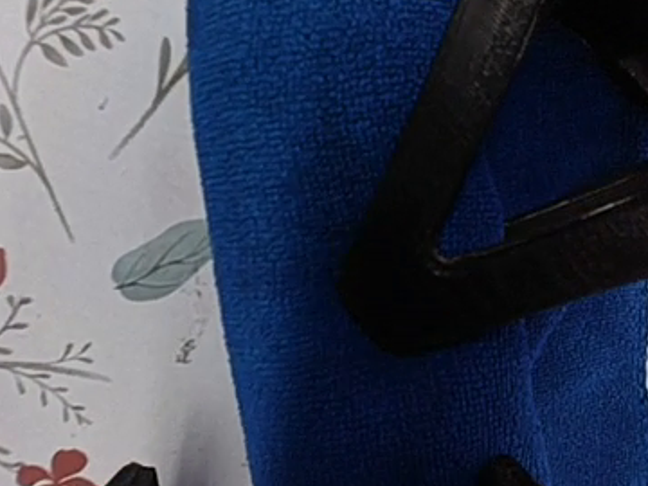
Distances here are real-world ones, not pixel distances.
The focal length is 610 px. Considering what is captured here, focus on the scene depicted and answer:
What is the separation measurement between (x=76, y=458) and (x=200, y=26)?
0.296 ft

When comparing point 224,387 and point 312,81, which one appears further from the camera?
point 224,387

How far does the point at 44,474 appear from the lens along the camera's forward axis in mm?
115

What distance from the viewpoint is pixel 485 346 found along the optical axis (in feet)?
0.303

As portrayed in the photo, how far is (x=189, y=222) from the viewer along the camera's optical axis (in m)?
0.122

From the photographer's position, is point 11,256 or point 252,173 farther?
point 11,256

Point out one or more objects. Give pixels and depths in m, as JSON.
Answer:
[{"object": "partly rolled blue towel", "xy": [288, 110], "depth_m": 0.085}]

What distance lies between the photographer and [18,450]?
0.114 m

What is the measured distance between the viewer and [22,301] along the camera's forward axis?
113mm

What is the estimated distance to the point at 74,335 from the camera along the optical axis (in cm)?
11.7

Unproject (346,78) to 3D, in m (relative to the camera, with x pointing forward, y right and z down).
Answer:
(0.083, 0.003, -0.023)

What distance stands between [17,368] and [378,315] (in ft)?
0.251

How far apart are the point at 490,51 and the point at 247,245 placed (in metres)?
0.044

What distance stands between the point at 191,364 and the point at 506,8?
9.2 centimetres

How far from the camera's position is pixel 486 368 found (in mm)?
93

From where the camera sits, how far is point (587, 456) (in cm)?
13.7

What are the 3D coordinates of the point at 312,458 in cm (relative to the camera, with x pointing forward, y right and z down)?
(9.2, -0.2, 3.4)
